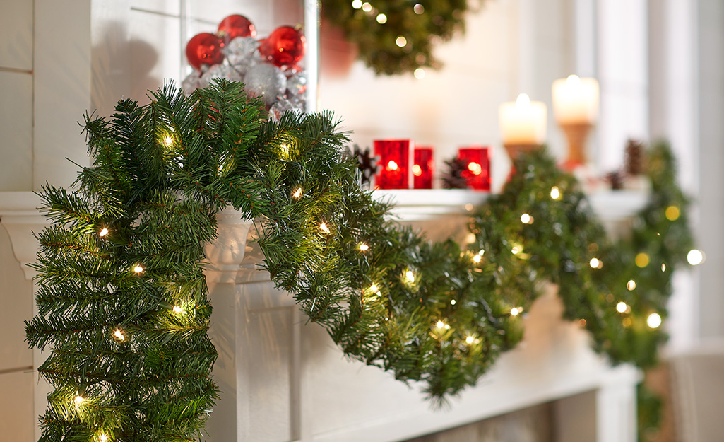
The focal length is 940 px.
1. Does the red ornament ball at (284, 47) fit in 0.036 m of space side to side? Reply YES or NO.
NO
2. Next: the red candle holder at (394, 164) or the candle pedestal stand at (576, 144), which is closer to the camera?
red candle holder
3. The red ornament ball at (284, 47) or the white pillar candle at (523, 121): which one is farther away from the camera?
white pillar candle
